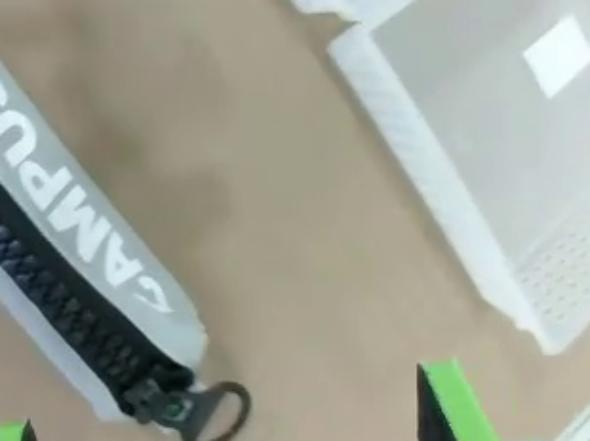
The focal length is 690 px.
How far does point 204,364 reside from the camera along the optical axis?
1.248 feet

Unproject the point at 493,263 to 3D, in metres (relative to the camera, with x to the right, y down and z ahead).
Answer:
(0.103, 0.022, 0.348)

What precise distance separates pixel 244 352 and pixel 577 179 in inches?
9.81

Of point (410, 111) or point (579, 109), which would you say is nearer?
point (410, 111)

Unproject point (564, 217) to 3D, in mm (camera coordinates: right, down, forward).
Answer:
(182, -1, 444)

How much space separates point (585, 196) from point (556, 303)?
3.81 inches

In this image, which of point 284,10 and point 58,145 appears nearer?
point 58,145

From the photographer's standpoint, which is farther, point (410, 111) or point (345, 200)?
point (345, 200)

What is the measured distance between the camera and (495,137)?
417mm

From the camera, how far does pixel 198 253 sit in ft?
1.212

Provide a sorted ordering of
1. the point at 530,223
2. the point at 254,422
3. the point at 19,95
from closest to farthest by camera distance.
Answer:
the point at 19,95, the point at 254,422, the point at 530,223

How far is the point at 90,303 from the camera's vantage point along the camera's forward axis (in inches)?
10.32

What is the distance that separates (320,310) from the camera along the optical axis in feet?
1.306

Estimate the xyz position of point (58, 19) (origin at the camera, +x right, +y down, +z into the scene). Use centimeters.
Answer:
(-11.9, -10.3, 32.7)

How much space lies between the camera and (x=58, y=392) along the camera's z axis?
1.165ft

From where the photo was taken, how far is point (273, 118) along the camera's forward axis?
37.2 centimetres

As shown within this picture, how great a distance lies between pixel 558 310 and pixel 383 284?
0.106 meters

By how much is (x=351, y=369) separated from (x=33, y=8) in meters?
0.274

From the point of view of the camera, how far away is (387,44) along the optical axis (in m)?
0.384

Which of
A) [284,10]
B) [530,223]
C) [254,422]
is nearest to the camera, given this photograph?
[284,10]

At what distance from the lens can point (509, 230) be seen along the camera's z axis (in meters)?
0.431

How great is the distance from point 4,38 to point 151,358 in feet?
0.581

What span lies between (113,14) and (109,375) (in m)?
0.183
